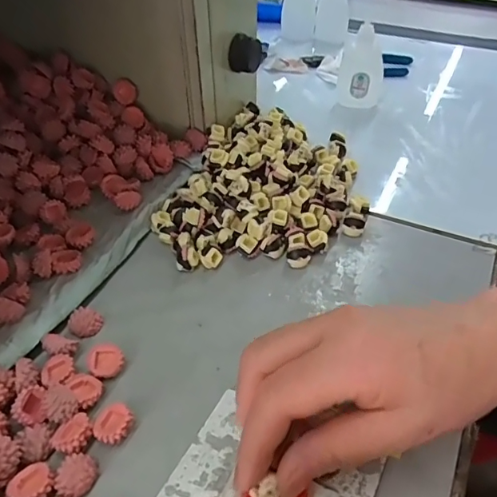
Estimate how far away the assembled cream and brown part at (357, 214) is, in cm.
36.7
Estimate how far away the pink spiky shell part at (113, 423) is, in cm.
24.9
